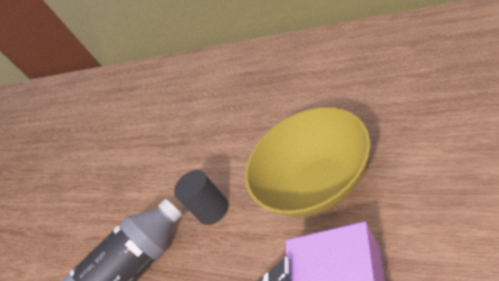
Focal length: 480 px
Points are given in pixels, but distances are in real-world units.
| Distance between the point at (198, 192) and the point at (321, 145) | 164 mm |
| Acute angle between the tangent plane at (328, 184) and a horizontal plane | 0° |
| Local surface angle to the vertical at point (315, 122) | 27° |
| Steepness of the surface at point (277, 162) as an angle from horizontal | 49° |
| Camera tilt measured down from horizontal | 39° |
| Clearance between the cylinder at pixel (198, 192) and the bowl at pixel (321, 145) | 50 mm |
